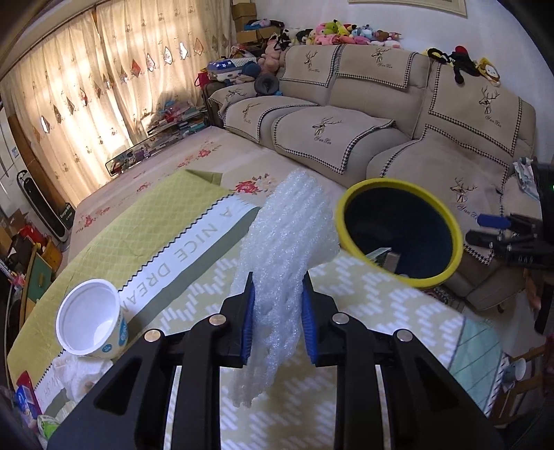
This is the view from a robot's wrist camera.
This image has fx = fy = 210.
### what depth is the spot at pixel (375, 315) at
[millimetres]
171 millimetres

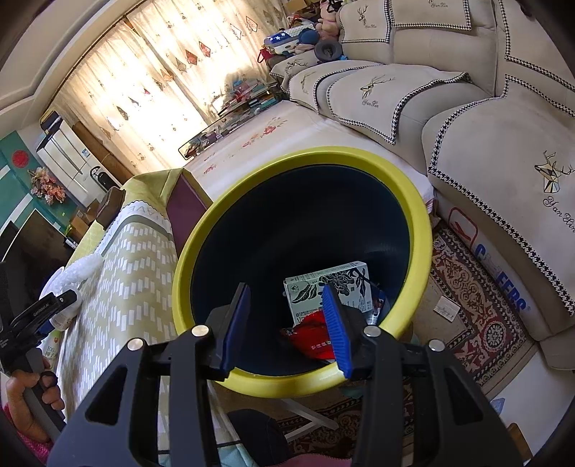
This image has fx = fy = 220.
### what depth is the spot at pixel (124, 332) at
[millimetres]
128 millimetres

